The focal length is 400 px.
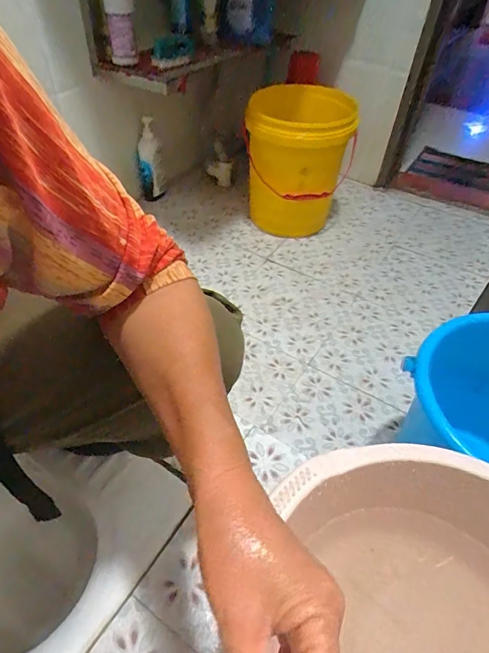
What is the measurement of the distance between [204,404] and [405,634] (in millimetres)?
446

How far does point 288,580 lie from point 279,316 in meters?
0.916

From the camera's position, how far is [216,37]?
126.3 centimetres

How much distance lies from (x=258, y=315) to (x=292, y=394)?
26.4 centimetres

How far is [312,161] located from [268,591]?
42.39 inches

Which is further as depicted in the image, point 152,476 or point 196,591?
point 152,476

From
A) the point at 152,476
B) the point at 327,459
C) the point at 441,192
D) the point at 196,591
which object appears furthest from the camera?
the point at 441,192

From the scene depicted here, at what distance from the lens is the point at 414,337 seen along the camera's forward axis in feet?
3.453

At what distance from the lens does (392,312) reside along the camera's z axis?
3.714 feet

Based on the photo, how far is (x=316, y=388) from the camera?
3.072 feet

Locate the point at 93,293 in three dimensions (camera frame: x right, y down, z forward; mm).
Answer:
(-108, -23, 287)

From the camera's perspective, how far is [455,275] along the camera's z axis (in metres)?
1.256

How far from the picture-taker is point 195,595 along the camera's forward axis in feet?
1.732

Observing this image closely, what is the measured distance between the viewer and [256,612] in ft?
0.625

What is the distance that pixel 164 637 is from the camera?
0.492m

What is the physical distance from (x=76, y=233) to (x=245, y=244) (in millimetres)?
1119

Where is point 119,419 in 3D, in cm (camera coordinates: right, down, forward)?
(-12.7, 9.4, 40.7)

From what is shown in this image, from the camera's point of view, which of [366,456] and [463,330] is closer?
[366,456]

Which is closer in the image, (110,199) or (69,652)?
(110,199)

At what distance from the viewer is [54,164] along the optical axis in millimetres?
221

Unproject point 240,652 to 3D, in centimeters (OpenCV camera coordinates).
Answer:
(-0.2, 15.0, 18.3)

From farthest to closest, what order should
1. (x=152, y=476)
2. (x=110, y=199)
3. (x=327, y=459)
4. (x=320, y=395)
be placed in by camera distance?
(x=320, y=395), (x=152, y=476), (x=327, y=459), (x=110, y=199)

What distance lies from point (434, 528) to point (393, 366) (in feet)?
1.642
